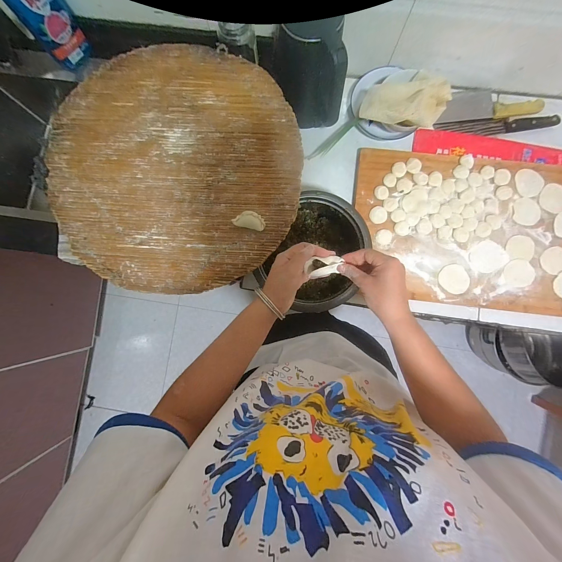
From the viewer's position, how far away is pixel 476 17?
0.525 m

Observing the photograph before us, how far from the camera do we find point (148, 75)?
1.680 ft

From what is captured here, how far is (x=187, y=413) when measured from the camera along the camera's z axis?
319 millimetres

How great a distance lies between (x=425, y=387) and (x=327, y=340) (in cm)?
17.8

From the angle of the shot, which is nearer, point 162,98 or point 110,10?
point 162,98

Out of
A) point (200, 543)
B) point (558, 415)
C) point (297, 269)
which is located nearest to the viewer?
point (200, 543)

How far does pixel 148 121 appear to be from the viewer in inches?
19.84

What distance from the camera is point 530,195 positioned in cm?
62.0

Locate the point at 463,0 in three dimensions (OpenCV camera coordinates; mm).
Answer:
(367, -564, 505)

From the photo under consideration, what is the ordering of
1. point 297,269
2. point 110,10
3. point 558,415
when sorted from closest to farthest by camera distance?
point 297,269 → point 110,10 → point 558,415

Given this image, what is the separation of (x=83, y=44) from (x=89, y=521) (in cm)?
94.6

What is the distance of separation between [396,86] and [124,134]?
0.602 metres

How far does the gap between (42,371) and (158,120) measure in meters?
1.143

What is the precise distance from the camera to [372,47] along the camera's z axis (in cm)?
60.3

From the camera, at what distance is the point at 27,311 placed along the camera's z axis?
89.6 cm

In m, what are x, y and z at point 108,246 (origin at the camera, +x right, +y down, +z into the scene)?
(-0.330, -0.066, 0.478)

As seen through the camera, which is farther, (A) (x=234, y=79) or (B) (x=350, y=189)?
(B) (x=350, y=189)

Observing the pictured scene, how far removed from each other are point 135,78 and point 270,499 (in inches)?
28.35

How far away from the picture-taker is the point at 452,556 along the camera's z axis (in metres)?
0.161

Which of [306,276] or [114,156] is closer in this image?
[306,276]

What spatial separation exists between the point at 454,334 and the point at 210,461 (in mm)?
1461

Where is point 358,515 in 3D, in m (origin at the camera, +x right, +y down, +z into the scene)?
(0.053, 0.158, 0.169)

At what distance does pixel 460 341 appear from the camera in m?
1.305
